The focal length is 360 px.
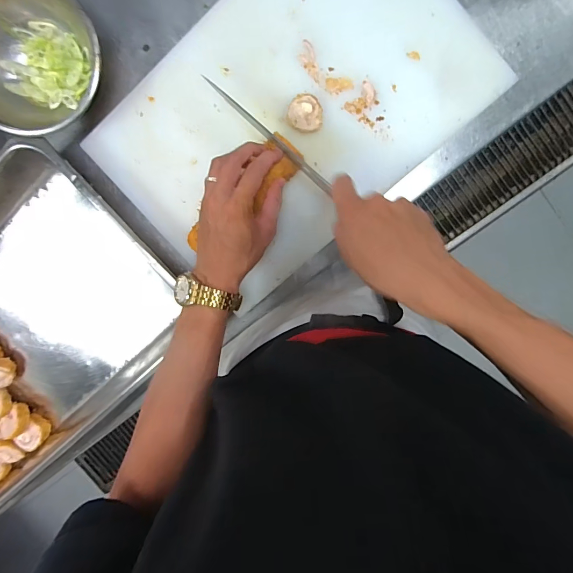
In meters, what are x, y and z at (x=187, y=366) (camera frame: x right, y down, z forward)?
(-0.099, 0.077, 0.386)

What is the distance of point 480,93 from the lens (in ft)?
1.304

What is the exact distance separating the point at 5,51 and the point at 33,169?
0.475 feet

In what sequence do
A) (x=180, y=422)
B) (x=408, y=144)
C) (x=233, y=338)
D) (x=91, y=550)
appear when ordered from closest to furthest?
(x=91, y=550), (x=180, y=422), (x=408, y=144), (x=233, y=338)

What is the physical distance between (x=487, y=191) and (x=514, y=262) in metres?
0.320

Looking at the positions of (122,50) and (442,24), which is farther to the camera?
(122,50)

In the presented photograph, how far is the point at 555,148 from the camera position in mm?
1219

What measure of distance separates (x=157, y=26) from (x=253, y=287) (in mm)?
360

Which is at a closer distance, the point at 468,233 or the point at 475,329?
the point at 475,329

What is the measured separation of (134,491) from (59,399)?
342mm

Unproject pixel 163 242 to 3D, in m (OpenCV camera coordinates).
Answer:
(-0.171, -0.066, 0.512)

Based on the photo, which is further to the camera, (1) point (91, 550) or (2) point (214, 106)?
(2) point (214, 106)

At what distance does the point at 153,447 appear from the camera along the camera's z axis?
1.193 feet

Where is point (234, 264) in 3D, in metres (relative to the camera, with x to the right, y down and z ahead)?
(-0.054, -0.027, 0.388)

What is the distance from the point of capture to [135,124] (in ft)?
1.496

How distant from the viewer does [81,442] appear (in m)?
0.599

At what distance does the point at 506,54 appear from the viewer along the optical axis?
398 millimetres

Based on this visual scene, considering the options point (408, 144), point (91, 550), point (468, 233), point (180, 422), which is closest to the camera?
point (91, 550)

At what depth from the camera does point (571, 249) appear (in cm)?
130.2

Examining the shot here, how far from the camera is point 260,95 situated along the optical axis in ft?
1.410

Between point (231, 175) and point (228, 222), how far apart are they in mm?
54

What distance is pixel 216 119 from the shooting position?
44.1 cm

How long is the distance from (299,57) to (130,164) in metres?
0.257
